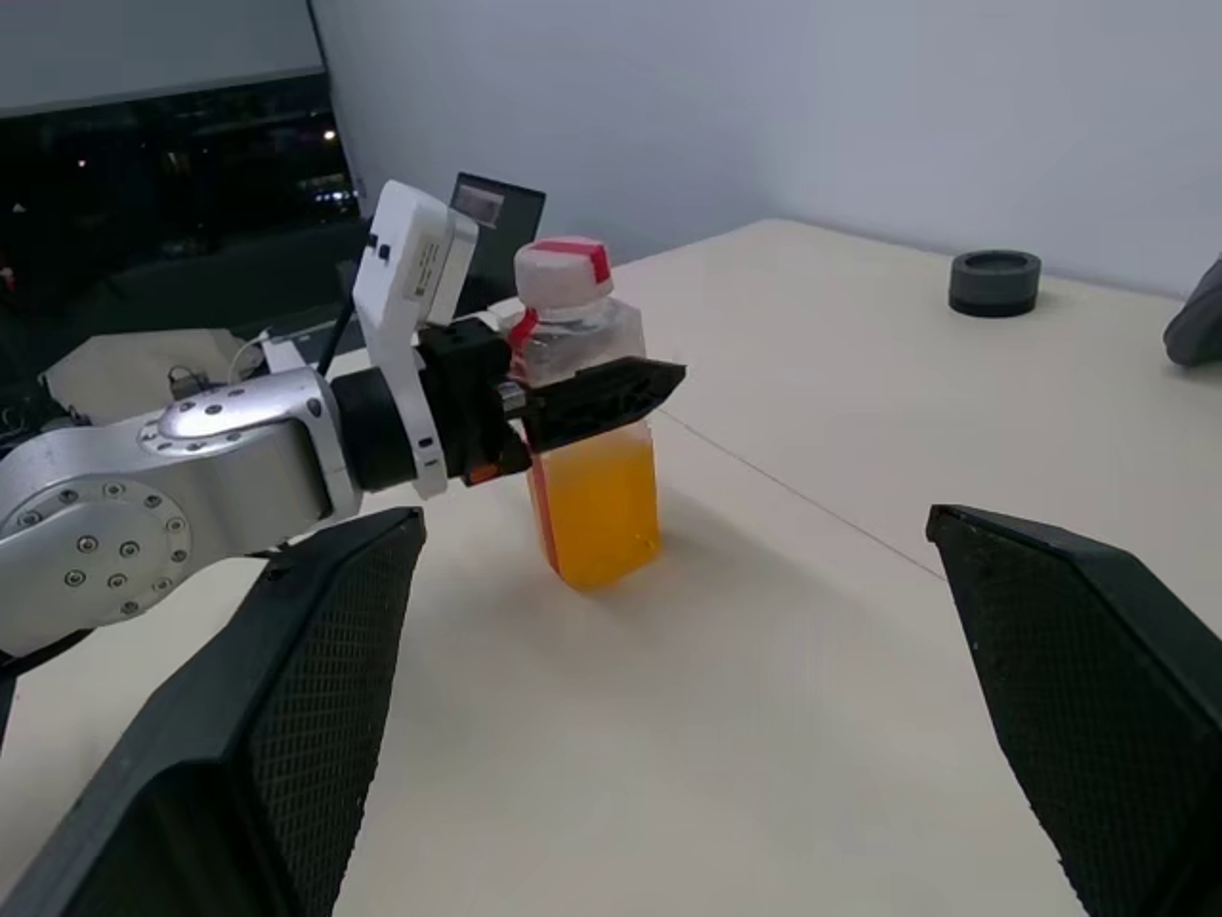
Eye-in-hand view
Width-wise, the white cap comes in at 0.037 m.
